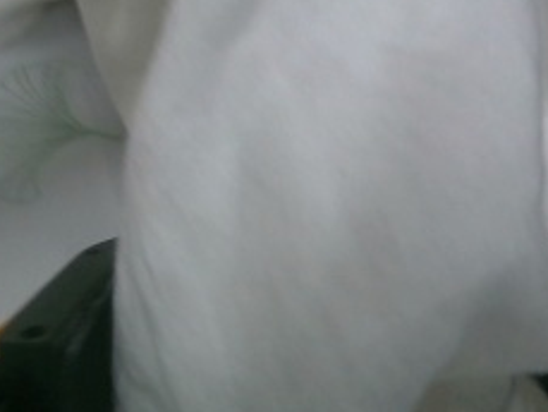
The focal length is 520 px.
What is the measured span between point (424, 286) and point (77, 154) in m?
0.117

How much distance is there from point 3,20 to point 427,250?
168 millimetres

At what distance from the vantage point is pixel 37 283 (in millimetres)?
127

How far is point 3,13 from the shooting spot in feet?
0.581

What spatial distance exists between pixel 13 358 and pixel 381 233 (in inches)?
1.89

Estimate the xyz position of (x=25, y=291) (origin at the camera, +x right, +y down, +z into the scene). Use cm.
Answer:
(-6.0, 2.1, 12.6)

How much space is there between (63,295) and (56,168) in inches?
3.26

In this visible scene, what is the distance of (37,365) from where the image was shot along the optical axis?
0.063 metres

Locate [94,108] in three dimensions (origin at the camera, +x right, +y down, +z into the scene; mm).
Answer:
(-55, -29, 161)

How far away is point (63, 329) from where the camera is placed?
6.6 centimetres

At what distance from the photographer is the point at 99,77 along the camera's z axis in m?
0.168

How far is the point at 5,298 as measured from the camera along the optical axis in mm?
125

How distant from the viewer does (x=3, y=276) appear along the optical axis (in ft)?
0.418

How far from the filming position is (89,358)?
6.9 centimetres

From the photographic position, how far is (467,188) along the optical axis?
68 millimetres

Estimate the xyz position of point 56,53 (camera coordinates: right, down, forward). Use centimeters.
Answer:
(-7.0, -4.9, 17.1)
